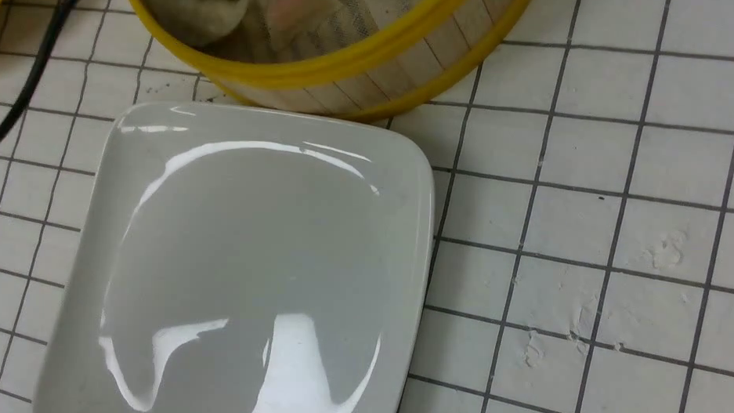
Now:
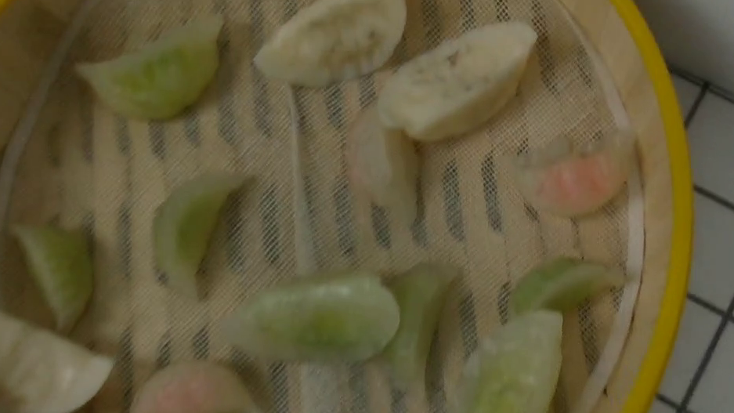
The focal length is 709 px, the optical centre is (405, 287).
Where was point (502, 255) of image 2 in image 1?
out of view
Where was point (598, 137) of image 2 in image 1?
out of view
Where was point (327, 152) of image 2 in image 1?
out of view
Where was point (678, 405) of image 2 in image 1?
out of view
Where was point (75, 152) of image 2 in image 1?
out of view
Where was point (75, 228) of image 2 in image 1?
out of view
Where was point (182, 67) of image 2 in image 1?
out of view
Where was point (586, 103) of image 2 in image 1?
out of view
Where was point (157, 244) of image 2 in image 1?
out of view
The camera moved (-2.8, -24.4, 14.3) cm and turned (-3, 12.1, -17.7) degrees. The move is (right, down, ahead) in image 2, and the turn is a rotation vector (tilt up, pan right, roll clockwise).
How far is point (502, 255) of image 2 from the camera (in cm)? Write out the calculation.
In image 1: out of view, so can't triangulate
Depth ≈ 24.7 cm
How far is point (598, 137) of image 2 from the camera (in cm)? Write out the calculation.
In image 1: out of view, so can't triangulate
Depth ≈ 25.1 cm
